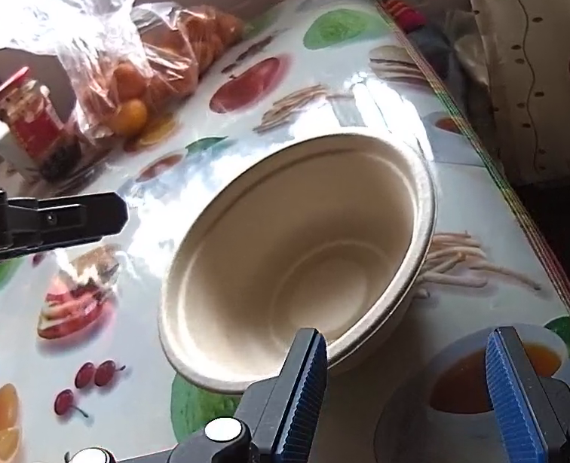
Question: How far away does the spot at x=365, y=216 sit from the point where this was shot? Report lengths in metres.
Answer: 0.215 metres

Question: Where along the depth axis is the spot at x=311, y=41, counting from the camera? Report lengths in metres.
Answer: 0.424 metres

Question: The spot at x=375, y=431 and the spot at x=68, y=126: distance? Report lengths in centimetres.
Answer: 52.1 centimetres

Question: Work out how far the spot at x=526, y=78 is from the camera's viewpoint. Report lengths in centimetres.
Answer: 37.8 centimetres

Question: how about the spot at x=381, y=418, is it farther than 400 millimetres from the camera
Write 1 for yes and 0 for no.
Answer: 0

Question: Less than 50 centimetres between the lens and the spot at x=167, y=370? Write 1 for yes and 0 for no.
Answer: 1

